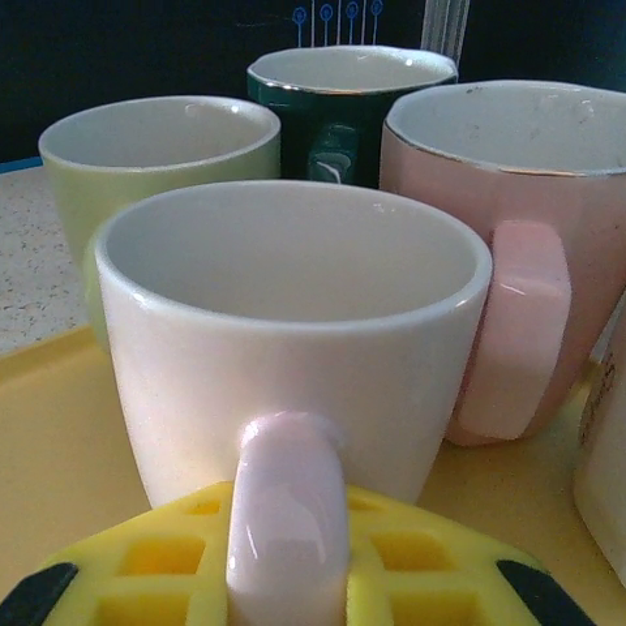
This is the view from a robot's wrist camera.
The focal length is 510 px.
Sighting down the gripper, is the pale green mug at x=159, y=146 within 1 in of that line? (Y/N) N.
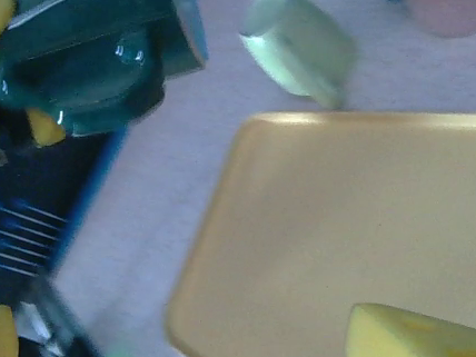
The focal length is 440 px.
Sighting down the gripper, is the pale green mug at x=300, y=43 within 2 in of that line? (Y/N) N.
